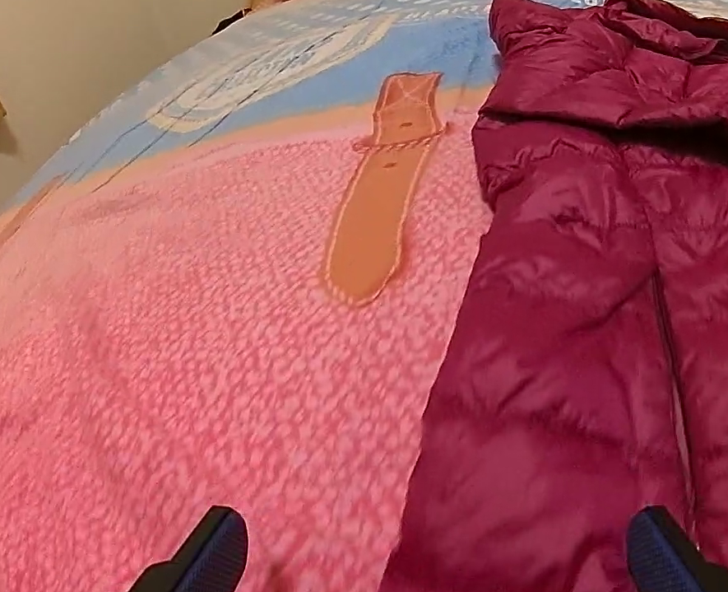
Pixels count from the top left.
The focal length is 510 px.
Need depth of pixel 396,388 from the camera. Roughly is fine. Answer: 17 cm.
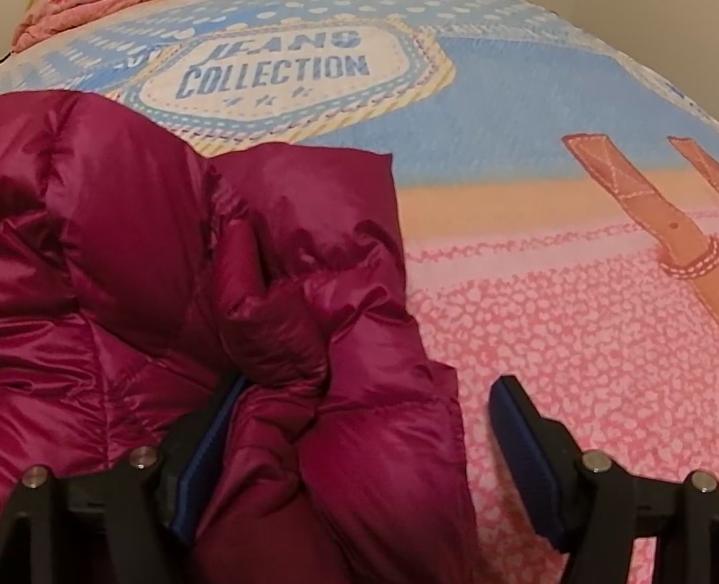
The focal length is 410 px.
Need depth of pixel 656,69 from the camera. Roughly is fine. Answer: 100 cm.
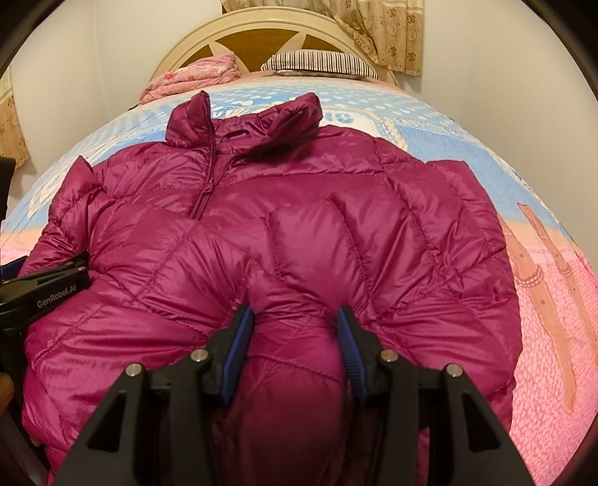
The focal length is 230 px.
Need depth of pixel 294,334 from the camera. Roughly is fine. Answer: 10 cm.
